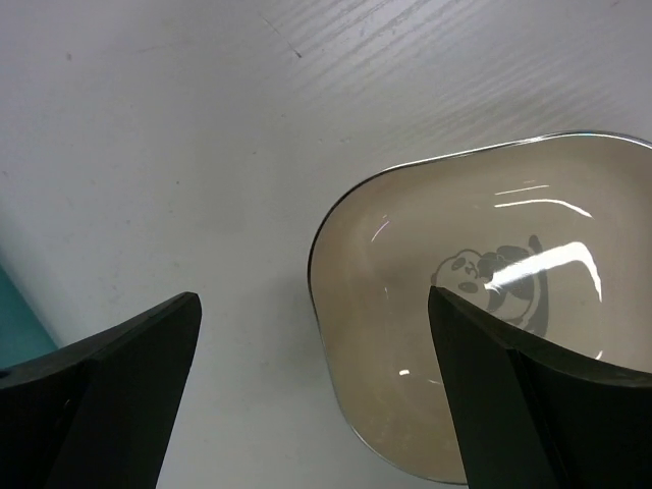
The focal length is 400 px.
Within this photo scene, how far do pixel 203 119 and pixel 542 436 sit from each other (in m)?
0.19

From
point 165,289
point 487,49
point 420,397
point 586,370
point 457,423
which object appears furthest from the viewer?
point 165,289

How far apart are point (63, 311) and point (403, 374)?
218mm

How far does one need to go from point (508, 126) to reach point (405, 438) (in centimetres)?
15.2

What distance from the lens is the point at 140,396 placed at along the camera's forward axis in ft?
0.33

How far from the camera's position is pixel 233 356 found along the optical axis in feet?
0.77

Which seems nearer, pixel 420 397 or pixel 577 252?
pixel 577 252

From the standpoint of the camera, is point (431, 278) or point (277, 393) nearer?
point (431, 278)

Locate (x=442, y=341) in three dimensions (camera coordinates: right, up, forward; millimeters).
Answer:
(38, -31, 134)

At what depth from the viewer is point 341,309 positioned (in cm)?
19.6

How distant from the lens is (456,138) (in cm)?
16.8

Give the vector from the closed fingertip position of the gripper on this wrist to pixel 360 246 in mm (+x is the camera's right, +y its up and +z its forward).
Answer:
(20, 20, 37)

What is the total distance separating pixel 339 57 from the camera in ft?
0.56

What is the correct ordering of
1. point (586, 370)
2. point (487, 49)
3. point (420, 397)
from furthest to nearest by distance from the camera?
point (420, 397), point (487, 49), point (586, 370)

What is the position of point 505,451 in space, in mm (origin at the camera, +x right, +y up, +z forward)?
(38, -44, 86)

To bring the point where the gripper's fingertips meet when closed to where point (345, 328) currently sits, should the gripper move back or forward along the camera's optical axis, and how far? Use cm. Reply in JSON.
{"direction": "forward", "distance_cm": 5.0}

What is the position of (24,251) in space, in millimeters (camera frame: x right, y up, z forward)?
(-192, -2, 252)

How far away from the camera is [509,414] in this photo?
8.3 centimetres

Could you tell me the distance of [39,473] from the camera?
6.8 centimetres

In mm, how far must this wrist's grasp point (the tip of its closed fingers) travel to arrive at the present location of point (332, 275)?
42

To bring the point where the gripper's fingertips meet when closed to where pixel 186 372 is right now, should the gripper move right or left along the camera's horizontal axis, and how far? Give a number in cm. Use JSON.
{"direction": "left", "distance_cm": 4.2}

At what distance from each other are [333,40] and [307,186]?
65mm

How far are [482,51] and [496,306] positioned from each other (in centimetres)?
10.8

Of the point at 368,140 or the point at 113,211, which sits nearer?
the point at 368,140

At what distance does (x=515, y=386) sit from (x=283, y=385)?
0.17 metres

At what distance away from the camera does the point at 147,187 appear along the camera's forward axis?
8.47 inches

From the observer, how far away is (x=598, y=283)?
0.17 m
